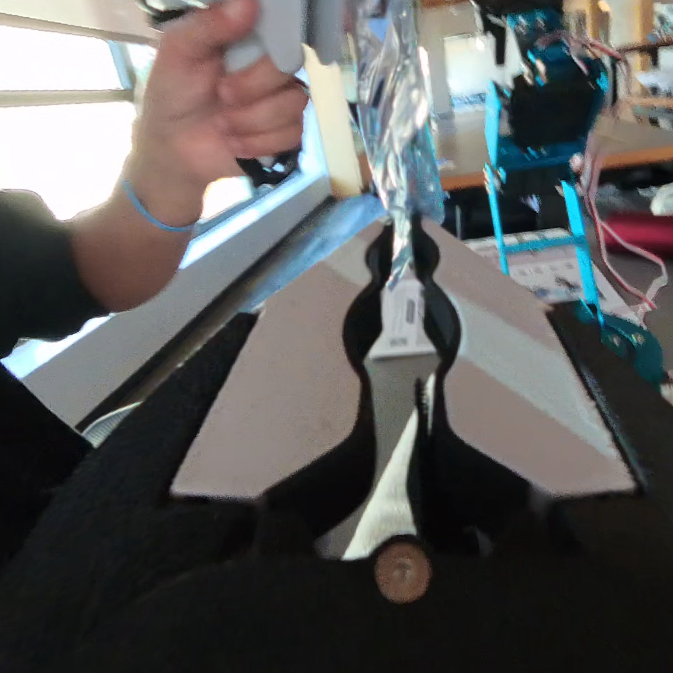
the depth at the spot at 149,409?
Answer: 0.3 ft
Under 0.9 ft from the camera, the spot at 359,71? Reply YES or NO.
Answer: YES
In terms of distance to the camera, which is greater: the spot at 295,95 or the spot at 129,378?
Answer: the spot at 129,378
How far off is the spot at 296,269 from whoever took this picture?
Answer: 10.4 ft
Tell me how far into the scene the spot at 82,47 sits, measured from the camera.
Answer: 7.6 ft
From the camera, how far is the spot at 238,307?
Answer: 9.2 ft
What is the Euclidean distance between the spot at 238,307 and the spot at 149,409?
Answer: 9.1 ft
